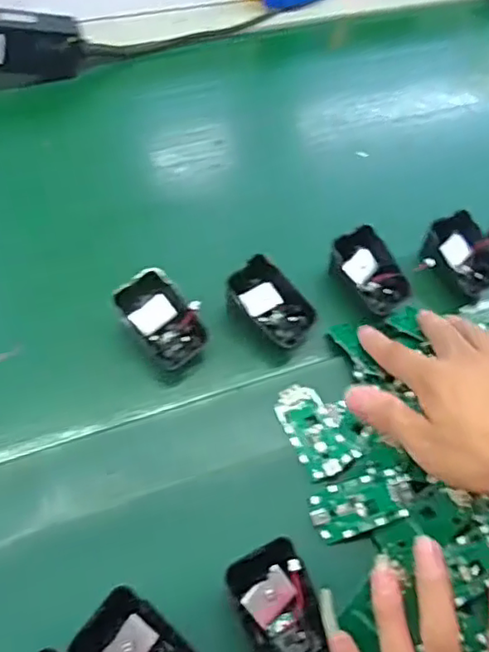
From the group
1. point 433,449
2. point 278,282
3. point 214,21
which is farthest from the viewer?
point 214,21

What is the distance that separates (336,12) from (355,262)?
381mm

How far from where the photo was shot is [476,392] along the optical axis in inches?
14.15

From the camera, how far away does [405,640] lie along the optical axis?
0.326m

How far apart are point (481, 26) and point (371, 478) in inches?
28.44

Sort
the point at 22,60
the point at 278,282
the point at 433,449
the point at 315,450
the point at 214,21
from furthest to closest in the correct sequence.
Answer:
1. the point at 214,21
2. the point at 22,60
3. the point at 278,282
4. the point at 315,450
5. the point at 433,449

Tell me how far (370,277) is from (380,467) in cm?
15.7

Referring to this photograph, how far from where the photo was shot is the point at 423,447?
36.5 centimetres

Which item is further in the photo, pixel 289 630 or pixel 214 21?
pixel 214 21

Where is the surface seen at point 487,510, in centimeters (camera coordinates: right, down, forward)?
(14.8, 11.2, 37.6)

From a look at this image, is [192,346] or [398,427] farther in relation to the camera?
[192,346]

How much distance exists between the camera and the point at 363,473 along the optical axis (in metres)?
0.401

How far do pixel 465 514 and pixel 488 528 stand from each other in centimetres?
1.5

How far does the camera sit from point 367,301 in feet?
1.562

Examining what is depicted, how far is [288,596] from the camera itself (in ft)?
1.205

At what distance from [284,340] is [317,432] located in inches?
2.88

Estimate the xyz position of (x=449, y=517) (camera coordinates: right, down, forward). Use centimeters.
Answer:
(12.7, 11.8, 38.3)

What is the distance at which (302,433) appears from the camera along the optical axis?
42.3cm

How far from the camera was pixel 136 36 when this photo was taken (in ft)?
2.020

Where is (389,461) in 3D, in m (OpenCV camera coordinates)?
(0.094, 0.087, 0.398)

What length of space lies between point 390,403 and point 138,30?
1.555 ft

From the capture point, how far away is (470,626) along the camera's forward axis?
37.0 cm
